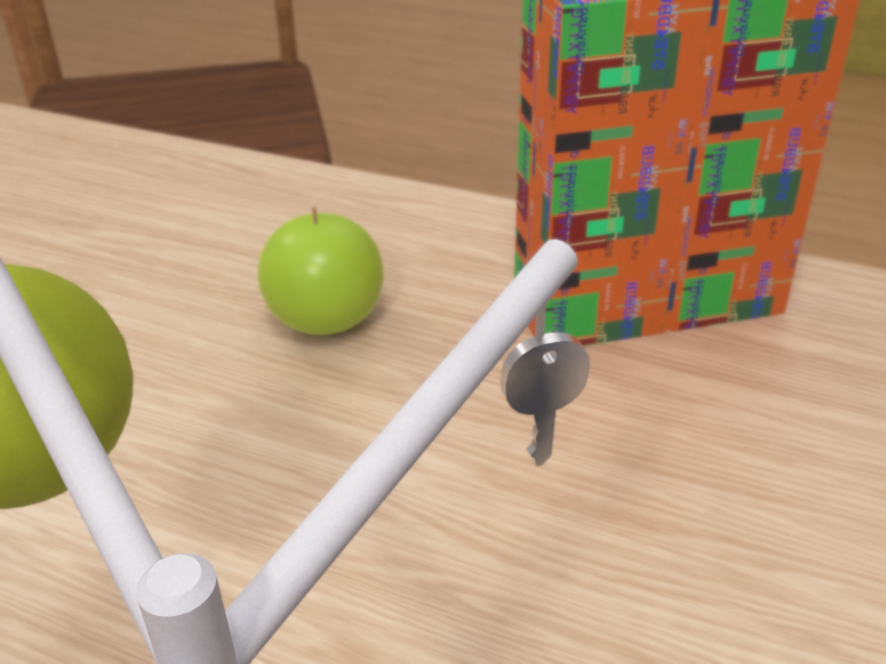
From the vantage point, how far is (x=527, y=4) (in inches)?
18.92

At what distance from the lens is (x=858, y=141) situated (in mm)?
2364

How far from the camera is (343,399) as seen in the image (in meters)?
0.521

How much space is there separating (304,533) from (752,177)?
41.0cm

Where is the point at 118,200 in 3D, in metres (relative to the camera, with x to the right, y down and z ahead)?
(-0.245, -0.099, 0.714)

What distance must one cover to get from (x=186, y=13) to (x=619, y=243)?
3129 mm

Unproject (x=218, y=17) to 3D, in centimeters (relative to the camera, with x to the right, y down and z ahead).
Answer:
(-77.3, -108.5, 325.2)

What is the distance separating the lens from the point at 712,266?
1.782ft

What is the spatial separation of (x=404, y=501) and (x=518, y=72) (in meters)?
2.488

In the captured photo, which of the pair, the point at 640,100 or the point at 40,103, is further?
the point at 40,103

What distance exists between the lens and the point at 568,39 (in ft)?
1.454

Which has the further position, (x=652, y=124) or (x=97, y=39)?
(x=97, y=39)

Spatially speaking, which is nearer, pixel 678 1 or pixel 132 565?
pixel 132 565

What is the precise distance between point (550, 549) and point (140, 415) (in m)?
0.234

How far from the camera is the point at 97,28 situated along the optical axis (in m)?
3.179

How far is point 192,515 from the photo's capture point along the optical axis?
45.4cm

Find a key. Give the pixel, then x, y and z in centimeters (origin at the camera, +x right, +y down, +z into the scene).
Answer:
(544, 384), at (2.5, 1.3, 23.5)

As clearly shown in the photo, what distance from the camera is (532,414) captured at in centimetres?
24.0
